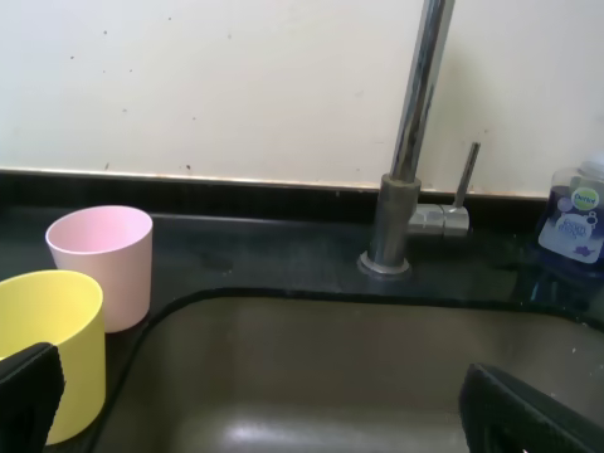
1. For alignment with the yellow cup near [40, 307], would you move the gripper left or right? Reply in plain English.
In this image, the yellow cup near [40, 307] sits on the gripper's left.
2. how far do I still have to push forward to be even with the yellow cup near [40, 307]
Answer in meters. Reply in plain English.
Projected onto the approach axis, the distance from the fingertips to the yellow cup near [40, 307] comes to 0.110 m.
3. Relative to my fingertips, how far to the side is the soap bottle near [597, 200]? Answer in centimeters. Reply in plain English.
The side-to-side move that centers the gripper on the soap bottle near [597, 200] is 29.8 cm to the right.
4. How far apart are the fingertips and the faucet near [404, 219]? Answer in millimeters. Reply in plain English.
The distance separating the faucet near [404, 219] from the fingertips is 308 mm.
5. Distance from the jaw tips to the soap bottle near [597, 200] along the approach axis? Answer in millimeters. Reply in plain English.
Only counting the approach direction, the soap bottle near [597, 200] is forward of the fingertip plane by 289 mm.
